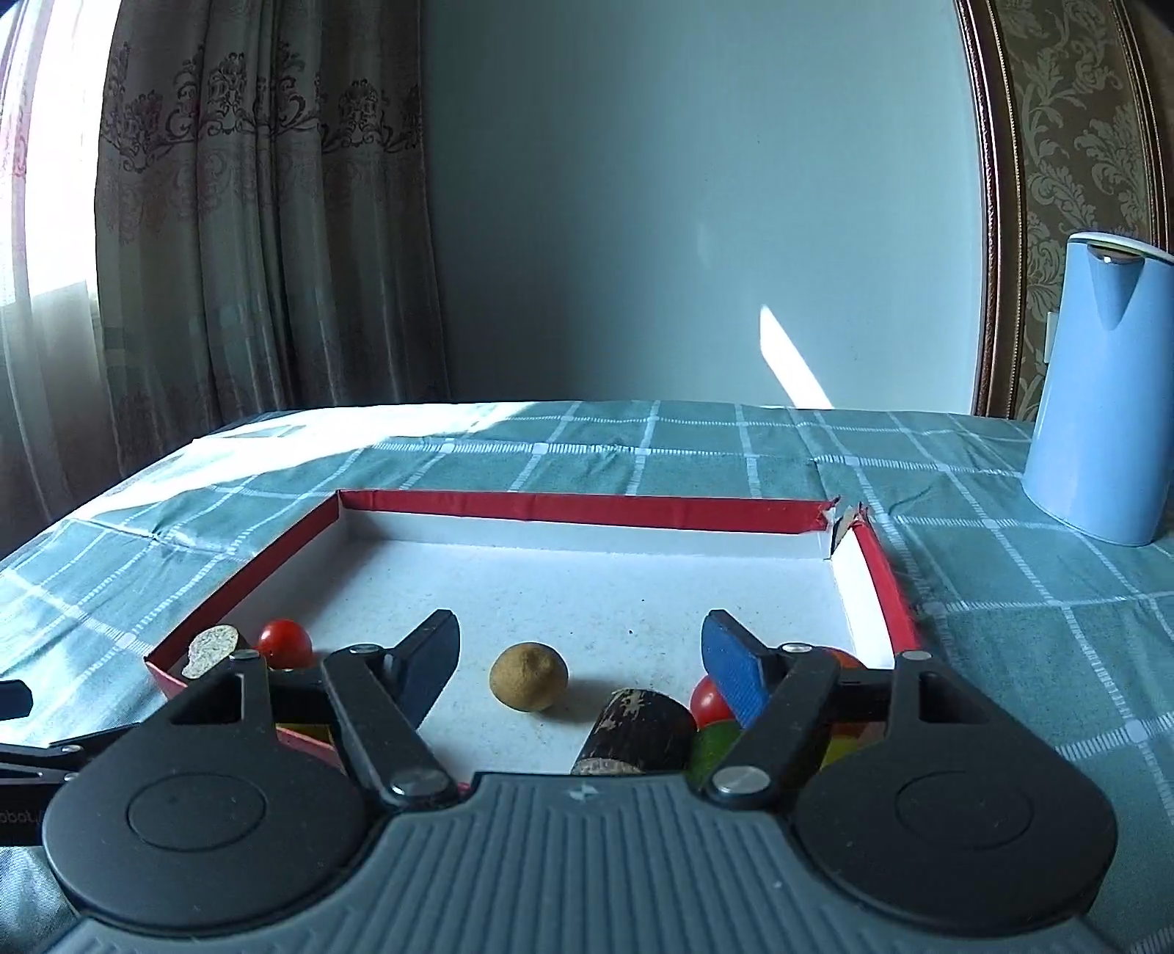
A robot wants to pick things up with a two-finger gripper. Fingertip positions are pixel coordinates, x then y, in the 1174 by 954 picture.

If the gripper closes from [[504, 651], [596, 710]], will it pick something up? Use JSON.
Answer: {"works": true}

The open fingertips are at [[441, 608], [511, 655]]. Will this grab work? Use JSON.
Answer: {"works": false, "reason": "misses"}

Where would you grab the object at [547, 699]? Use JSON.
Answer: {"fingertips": [[464, 699], [595, 681]]}

